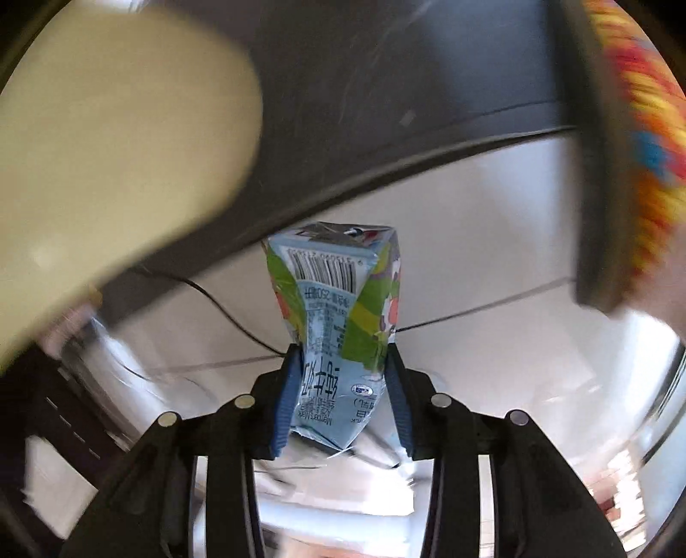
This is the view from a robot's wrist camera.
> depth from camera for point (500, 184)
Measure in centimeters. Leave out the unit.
14.6
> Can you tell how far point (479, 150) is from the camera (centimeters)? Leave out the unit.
13.9
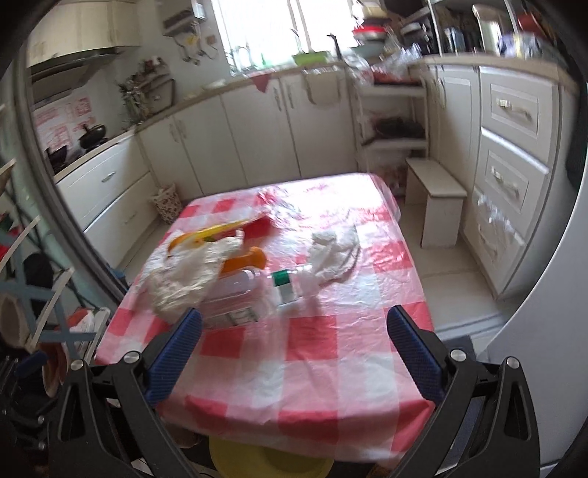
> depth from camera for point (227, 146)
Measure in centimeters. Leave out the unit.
127.6
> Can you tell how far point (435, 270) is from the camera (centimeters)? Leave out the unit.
71.7
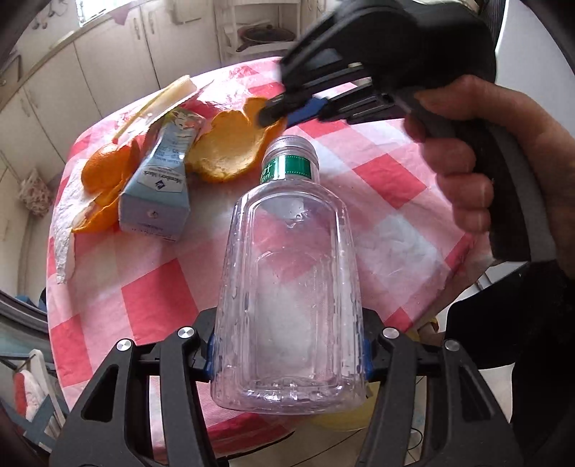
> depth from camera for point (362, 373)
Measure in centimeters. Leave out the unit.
6.2
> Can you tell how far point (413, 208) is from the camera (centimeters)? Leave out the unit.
16.7
